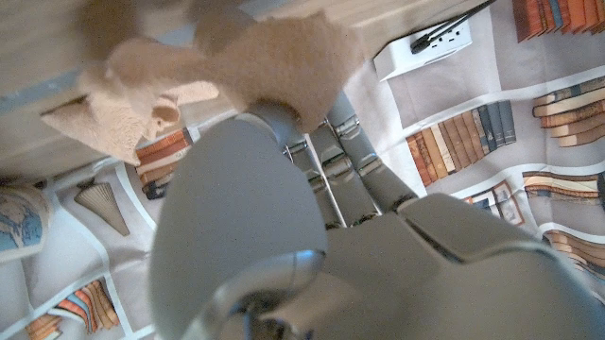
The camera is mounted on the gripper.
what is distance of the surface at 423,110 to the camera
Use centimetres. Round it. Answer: 44 centimetres.
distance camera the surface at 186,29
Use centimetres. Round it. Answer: 16 centimetres.
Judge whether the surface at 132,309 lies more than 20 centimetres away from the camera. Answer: Yes.
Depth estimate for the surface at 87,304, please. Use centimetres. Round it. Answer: 50 centimetres.
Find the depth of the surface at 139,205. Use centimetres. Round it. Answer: 45 centimetres.
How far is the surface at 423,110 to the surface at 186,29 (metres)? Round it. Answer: 0.44 metres.
